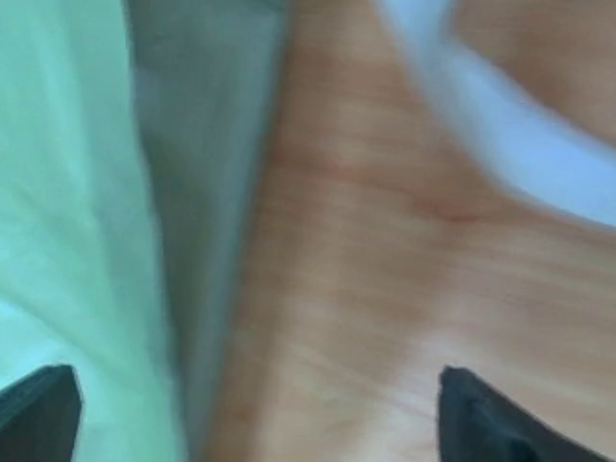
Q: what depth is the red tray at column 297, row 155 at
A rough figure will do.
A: can't see any red tray
Q: Compute the depth of the point at column 447, row 160 in camera coordinates. A rough figure will do.
A: 23 centimetres
Q: At which pixel can you see the ribbon, and how far away, in centimetres?
A: column 554, row 151, 21 centimetres
